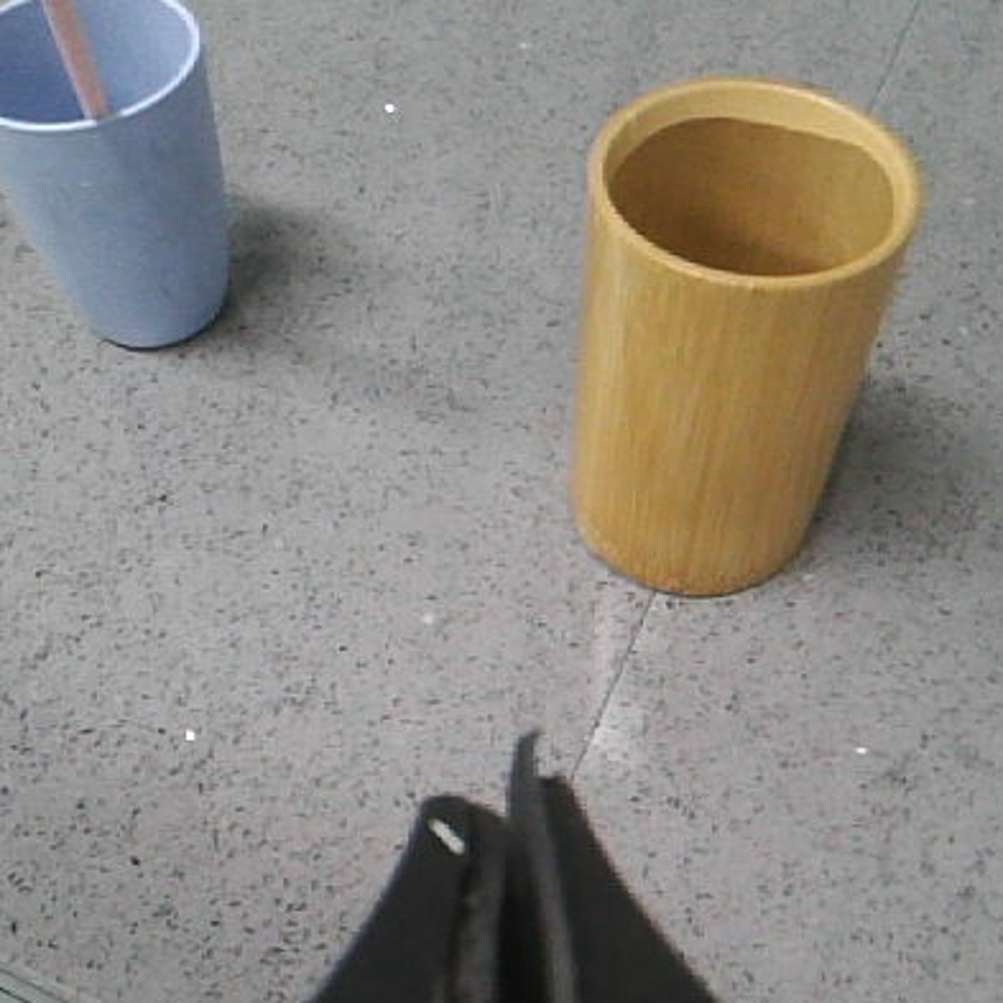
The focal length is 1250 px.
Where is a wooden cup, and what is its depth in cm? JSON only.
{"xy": [754, 208], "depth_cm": 35.7}
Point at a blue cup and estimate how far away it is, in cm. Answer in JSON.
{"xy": [118, 195], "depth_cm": 39.4}
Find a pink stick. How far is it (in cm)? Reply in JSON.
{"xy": [72, 24], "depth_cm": 35.2}
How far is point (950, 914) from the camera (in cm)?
33.6
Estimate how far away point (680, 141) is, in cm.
33.9
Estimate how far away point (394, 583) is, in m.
0.403
